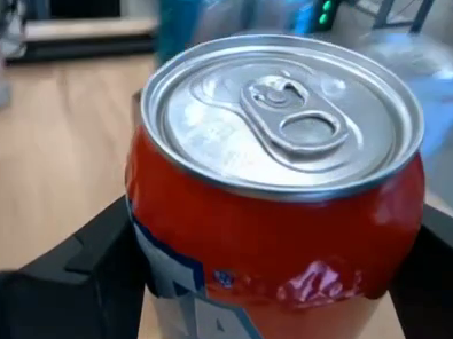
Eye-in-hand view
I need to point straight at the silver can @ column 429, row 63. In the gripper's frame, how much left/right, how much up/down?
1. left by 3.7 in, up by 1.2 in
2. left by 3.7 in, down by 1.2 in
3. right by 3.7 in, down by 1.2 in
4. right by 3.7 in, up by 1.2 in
4. right by 3.7 in, up by 1.2 in
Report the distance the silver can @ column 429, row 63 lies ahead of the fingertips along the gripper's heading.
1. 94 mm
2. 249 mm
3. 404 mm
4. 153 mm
1. 94 mm
